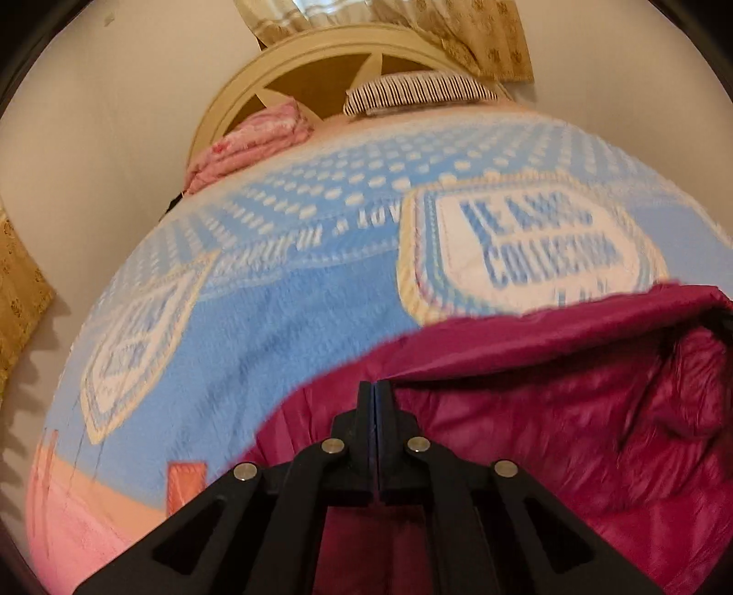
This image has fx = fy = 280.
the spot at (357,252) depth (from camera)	29.5 centimeters
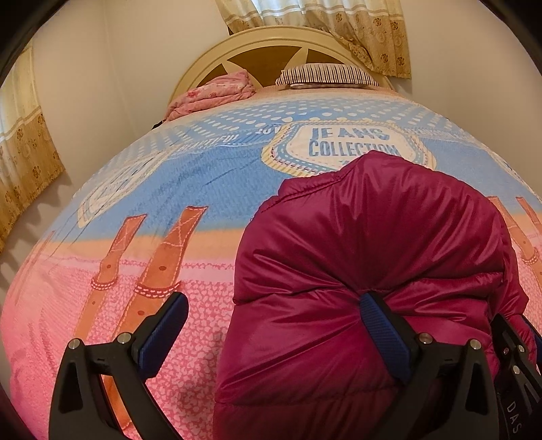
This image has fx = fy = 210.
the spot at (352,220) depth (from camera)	9.7 centimeters
